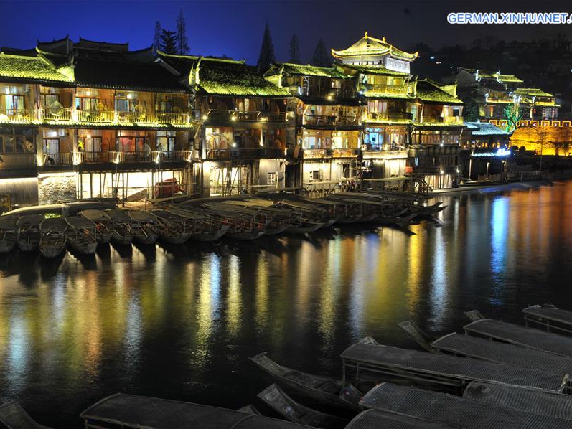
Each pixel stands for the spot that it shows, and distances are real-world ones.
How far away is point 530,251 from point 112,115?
38074 millimetres

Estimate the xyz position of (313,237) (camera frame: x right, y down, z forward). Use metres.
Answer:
(2.24, 1.92, 49.13)

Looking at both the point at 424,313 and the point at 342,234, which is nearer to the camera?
the point at 424,313

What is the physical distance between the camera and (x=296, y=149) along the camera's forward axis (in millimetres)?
70127

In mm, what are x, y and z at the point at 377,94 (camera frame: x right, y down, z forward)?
(12011, -15841, 78834)

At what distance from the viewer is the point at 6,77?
4855 cm

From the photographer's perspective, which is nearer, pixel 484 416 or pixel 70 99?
pixel 484 416

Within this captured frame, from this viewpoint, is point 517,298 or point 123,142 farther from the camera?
point 123,142

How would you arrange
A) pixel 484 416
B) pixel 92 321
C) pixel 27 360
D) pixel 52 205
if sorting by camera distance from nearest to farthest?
pixel 484 416 < pixel 27 360 < pixel 92 321 < pixel 52 205

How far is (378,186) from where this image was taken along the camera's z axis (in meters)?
76.7

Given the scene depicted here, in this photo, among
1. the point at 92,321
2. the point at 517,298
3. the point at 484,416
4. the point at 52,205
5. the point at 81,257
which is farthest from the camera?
the point at 52,205

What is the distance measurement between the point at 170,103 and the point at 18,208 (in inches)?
750

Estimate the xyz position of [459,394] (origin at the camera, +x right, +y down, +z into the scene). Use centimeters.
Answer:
(495, 512, 1706)

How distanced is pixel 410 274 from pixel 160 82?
33.9m

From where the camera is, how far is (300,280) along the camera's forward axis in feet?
116

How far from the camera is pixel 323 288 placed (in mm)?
33566

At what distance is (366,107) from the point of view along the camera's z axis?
78644 mm

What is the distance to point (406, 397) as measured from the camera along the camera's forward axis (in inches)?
610

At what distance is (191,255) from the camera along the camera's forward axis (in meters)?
41.2

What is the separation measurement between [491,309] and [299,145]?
4309cm

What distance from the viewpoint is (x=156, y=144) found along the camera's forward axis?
5998cm

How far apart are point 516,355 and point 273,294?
15.6 metres

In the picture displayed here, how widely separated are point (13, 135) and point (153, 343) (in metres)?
32.5
